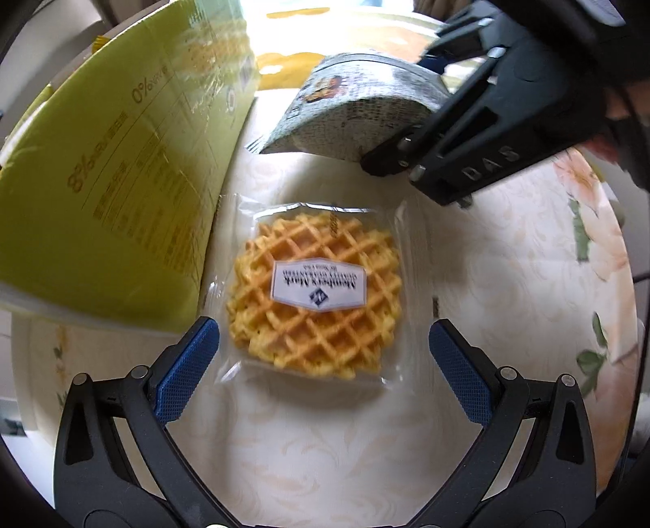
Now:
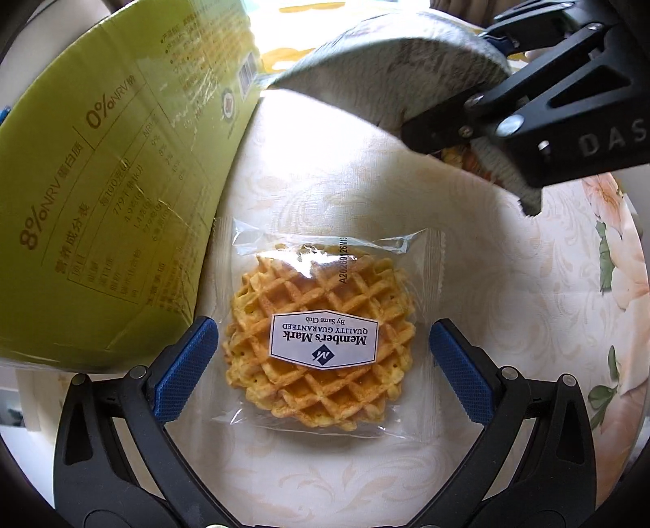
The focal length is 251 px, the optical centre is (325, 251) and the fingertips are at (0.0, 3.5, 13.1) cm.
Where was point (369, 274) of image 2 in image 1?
[358, 233]
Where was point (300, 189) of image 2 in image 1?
[296, 172]
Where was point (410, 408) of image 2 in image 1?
[404, 355]
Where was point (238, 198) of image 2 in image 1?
[239, 182]
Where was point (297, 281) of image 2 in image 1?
[297, 239]
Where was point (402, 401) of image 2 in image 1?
[396, 347]
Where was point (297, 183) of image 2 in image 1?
[293, 168]
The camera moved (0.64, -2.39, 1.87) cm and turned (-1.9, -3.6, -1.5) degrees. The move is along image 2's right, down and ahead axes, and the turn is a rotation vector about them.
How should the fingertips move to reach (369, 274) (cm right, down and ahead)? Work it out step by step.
In image 1: (358, 233)
Lens distortion: small
With the camera's turn undone = (358, 233) rotated by (1.9, 3.6, 1.5) degrees = (375, 225)
Shift in y = 225 − 274 = -49 px
Pixels from centre = 225 − 251 = -26 px
Depth = (focal length × move down − pixels from centre × move ahead) / shift = (251 × (-2.39) − (-26) × 1.87) / (-49) = (-599.89 − (-48.62)) / (-49) = -551.27 / (-49) = 11.3 cm
Right of the camera = (x − centre x) × depth / focal length = (369 − 325) × 11.3 / 251 = 2.0 cm
Down from the camera = (y − centre y) × depth / focal length = (274 − 251) × 11.3 / 251 = 1.0 cm
From the fingertips = (right, down, depth) − fingertips = (2.0, 1.0, 11.3) − (0.0, 3.5, 13.1) = (2.0, -2.5, -1.8) cm
Between the fingers? no
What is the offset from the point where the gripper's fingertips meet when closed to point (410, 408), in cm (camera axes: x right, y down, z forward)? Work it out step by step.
In image 1: (404, 355)
Lens distortion: too large to triangulate
Depth by eye ≈ 11.2 cm
Right of the camera ≈ 4.7 cm
Down from the camera ≈ 8.7 cm
From the fingertips = (right, down, depth) − fingertips = (4.7, 8.7, 11.2) − (0.0, 3.5, 13.1) = (4.7, 5.2, -1.9) cm
Between the fingers? no
